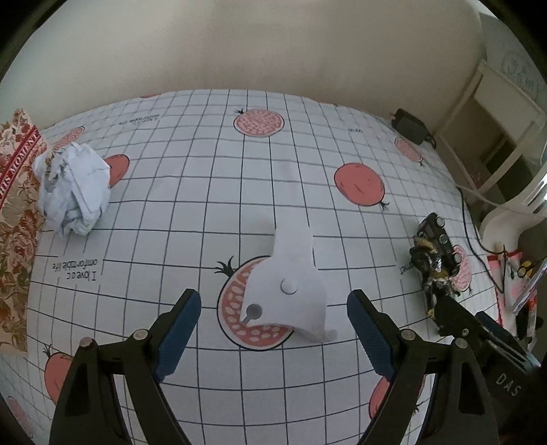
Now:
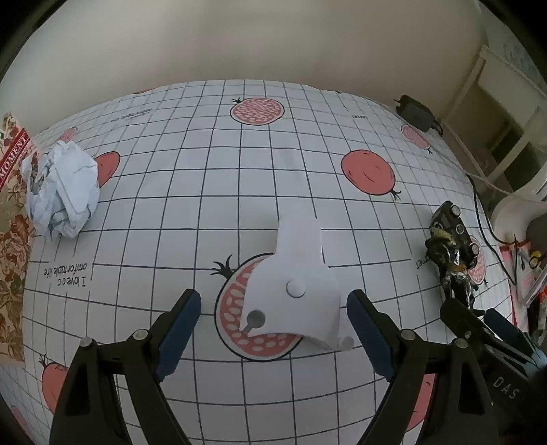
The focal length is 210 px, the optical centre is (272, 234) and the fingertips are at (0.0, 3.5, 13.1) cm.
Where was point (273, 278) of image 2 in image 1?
[269, 277]
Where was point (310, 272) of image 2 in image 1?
[301, 273]
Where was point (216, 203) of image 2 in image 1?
[220, 210]
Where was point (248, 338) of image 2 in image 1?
[246, 329]
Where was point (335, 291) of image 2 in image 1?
[323, 290]
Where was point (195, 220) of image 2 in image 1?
[201, 224]
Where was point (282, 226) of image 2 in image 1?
[279, 232]
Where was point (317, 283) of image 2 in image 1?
[308, 283]
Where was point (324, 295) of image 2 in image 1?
[314, 293]
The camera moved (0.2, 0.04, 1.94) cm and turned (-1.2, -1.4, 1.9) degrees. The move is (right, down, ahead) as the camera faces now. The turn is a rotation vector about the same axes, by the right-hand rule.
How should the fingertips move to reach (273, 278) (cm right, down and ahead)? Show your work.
Match in image 1: (269, 277)
Lens distortion: small
Without the rotation = (269, 277) rotated by (1.2, 1.4, -1.9) degrees = (275, 272)
Parallax in y = 272 - 278 = -6 px, too small to triangulate
Depth ≈ 11.1 cm
Right of the camera = (x - centre x) * depth / focal length = (273 - 272) * 11.1 / 210 = 0.1 cm
Down from the camera = (y - centre y) * depth / focal length = (278 - 234) * 11.1 / 210 = 2.3 cm
Offset = (right, down, depth) - fingertips = (0.1, 2.3, 11.1) - (0.0, 3.5, 13.1) = (0.1, -1.2, -2.0) cm
Would the fingertips close on that exact spot? maybe
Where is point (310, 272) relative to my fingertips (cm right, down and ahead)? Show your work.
Match in image 1: (301, 273)
Lens distortion: small
Without the rotation = (301, 273) rotated by (1.2, 1.4, -1.9) degrees = (307, 268)
Parallax in y = 268 - 272 = -4 px, too small to triangulate
Depth ≈ 11.6 cm
Right of the camera = (x - centre x) * depth / focal length = (310 - 272) * 11.6 / 210 = 2.1 cm
Down from the camera = (y - centre y) * depth / focal length = (272 - 234) * 11.6 / 210 = 2.1 cm
Offset = (right, down, depth) - fingertips = (2.1, 2.1, 11.6) - (0.0, 3.5, 13.1) = (2.1, -1.4, -1.5) cm
Would the fingertips close on that exact spot? maybe
